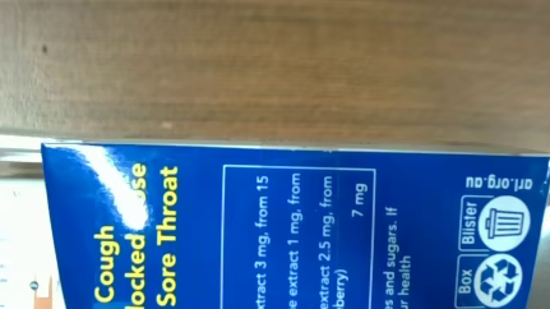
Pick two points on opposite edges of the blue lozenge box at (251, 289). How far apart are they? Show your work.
Actual span ~ 7.5 cm
Opposite edges: (63, 287), (527, 292)
Apparent span = sqrt((527 - 63)**2 + (292 - 287)**2) = 464 px
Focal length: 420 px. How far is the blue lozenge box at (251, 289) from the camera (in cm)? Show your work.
Distance = focal length * actual span / apparent span = 420 * 7.5 / 464 = 6.8 cm
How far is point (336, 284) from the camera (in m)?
0.067
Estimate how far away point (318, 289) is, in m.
0.067
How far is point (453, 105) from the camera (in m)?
0.208
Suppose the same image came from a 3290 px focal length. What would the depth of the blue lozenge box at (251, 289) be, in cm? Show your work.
Distance = focal length * actual span / apparent span = 3290 * 7.5 / 464 = 53.2 cm
